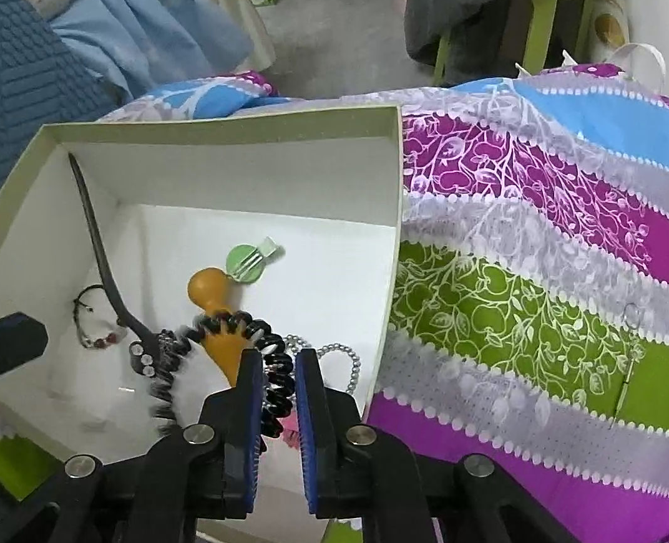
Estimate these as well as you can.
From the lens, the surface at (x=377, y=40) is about 984 mm away.
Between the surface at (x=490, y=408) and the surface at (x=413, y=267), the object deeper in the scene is the surface at (x=413, y=267).
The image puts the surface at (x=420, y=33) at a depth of 734 mm.
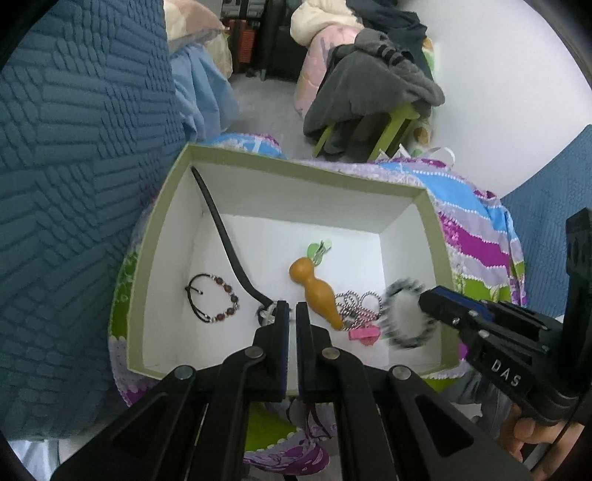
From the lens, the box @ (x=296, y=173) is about 196 mm away.
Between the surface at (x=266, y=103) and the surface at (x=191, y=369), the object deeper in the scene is the surface at (x=266, y=103).
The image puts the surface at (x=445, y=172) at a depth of 399 mm.
